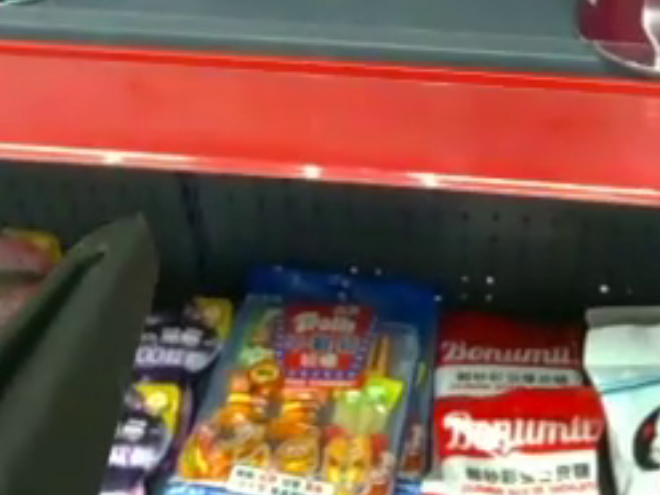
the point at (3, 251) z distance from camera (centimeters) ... 81.4
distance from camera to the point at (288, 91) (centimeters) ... 29.9
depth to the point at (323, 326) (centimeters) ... 70.2
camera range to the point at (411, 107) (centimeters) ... 29.1
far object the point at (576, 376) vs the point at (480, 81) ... point at (576, 376)
